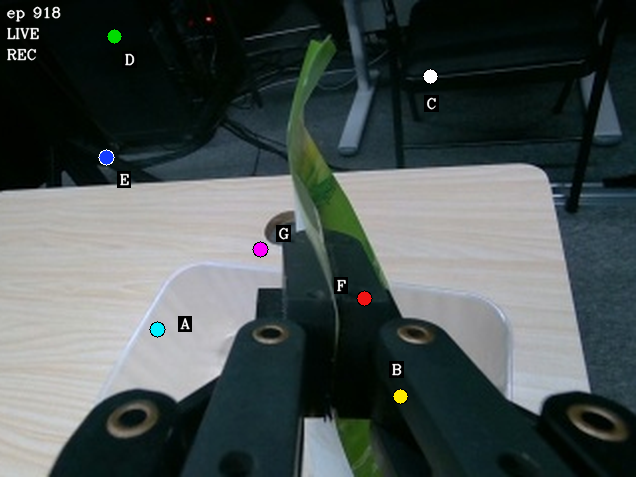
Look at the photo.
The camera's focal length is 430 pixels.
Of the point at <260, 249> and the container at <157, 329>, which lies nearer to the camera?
the container at <157, 329>
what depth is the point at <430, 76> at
102.8 centimetres
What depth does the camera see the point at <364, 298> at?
8.0 centimetres
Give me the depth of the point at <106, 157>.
158.8 centimetres
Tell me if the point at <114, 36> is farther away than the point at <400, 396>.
yes
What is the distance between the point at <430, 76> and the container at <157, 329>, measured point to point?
92.5 centimetres
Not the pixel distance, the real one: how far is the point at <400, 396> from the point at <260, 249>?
39.1 centimetres
